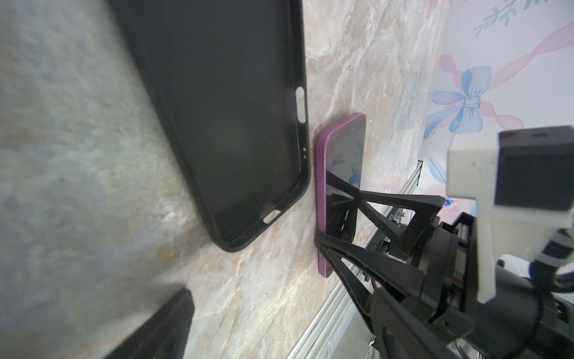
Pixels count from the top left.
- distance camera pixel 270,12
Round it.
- 9cm
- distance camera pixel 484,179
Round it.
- 10cm
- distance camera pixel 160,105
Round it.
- 7cm
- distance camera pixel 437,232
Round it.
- 15cm
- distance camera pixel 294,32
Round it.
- 10cm
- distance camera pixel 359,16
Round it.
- 15cm
